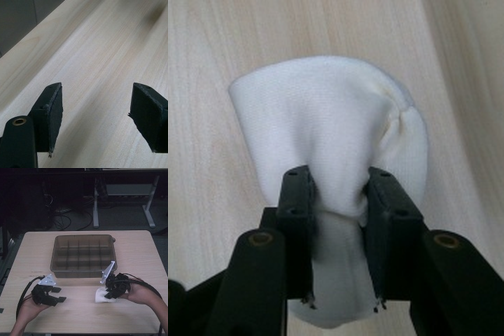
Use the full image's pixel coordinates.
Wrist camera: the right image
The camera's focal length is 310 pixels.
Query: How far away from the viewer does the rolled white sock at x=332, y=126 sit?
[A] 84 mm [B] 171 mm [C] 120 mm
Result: A
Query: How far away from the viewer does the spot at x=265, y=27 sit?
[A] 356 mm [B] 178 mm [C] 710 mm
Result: B
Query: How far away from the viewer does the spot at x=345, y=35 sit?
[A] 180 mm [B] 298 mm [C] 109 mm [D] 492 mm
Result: A
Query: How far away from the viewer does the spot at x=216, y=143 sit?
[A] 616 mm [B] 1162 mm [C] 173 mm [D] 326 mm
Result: C
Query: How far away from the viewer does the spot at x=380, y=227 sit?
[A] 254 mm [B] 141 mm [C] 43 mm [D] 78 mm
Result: D
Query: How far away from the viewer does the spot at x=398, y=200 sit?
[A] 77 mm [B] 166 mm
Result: A
